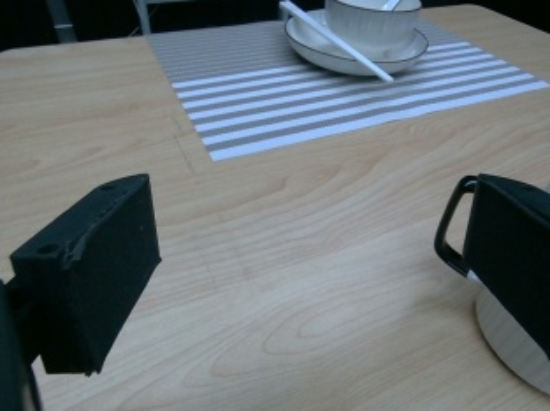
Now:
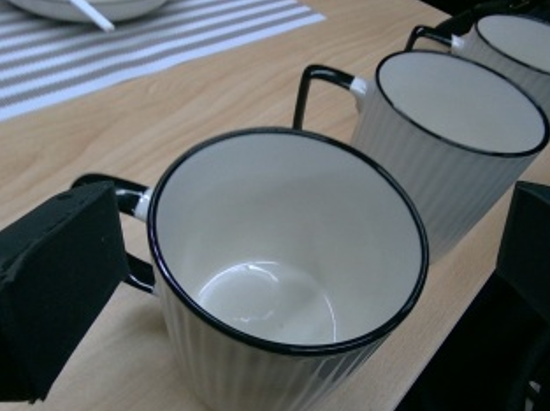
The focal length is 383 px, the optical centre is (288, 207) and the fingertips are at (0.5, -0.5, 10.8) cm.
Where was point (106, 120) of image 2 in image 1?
[382, 148]
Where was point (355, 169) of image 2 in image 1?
out of view
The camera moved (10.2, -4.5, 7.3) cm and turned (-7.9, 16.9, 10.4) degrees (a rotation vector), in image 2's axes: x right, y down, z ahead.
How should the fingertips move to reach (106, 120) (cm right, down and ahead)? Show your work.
Same point in image 1: (382, 148)
Lens distortion: small
Without the rotation = (382, 148) rotated by (7.9, -16.9, -10.4) degrees = (252, 88)
Disparity in x = 252 − 106 = 146 px
Pixels from centre = 252 − 288 = -36 px
Depth = (focal length × move right − pixels from centre × move ahead) ÷ disparity = (383 × 10.2 − (-36) × 7.3) ÷ 146 = (3906.6 − (-262.8)) ÷ 146 = 4169.4 ÷ 146 = 28.6 cm
Right of the camera ≈ -13.7 cm
Down from the camera ≈ -6.6 cm
From the fingertips = (right, down, depth) − fingertips = (-13.7, -6.6, 28.6) − (0.5, -0.5, 10.8) = (-14.2, -6.1, 17.8) cm
Would the fingertips close on that exact spot? no
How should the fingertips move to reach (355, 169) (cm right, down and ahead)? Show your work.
Same point in image 1: out of view, so can't triangulate
Estimated depth ≈ 14.9 cm
Right of the camera = (x − centre x) × depth ÷ focal length = (355 − 288) × 14.9 ÷ 383 = 2.6 cm
Down from the camera = (y − centre y) × depth ÷ focal length = (169 − 207) × 14.9 ÷ 383 = -1.5 cm
From the fingertips = (right, down, depth) − fingertips = (2.6, -1.5, 14.9) − (0.5, -0.5, 10.8) = (2.1, -1.0, 4.1) cm
Would the fingertips close on that exact spot? no
